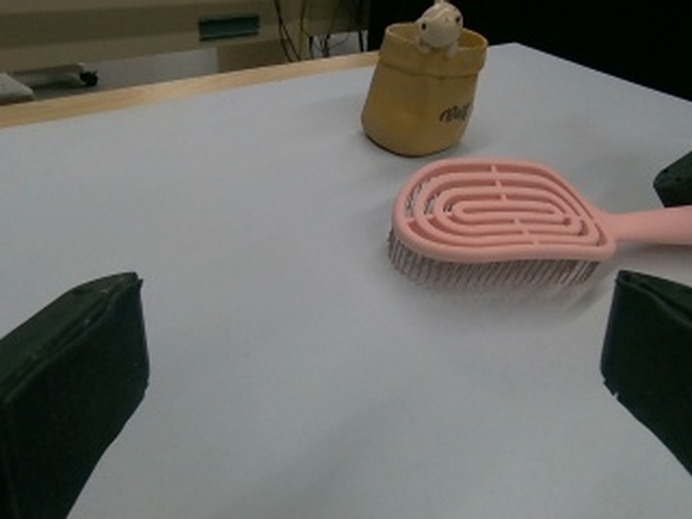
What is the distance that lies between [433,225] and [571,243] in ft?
0.217

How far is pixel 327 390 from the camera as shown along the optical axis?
0.609 feet

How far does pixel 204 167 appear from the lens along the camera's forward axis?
1.015 ft

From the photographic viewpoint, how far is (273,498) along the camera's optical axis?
0.151 m

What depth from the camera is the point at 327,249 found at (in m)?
0.256

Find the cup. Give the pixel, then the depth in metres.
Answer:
(422, 91), 0.322 metres

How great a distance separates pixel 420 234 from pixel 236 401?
4.67 inches

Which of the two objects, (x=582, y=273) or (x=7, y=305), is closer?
(x=7, y=305)

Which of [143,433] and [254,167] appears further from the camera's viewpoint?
[254,167]

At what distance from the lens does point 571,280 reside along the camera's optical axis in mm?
256

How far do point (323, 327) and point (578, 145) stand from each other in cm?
31.1

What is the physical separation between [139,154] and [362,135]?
16.7cm

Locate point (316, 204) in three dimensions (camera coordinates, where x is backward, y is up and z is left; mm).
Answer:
(-289, 34, 18)

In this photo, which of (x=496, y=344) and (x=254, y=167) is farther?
(x=254, y=167)

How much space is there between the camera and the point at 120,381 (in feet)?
0.244

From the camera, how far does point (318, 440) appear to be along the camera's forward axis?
16.9cm

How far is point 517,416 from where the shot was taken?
18.8 cm

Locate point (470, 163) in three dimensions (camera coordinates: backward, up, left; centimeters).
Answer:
(-26.9, 5.4, -7.0)

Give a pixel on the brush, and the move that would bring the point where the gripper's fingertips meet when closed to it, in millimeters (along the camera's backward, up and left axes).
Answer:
(504, 217), offset (-122, 28, -74)
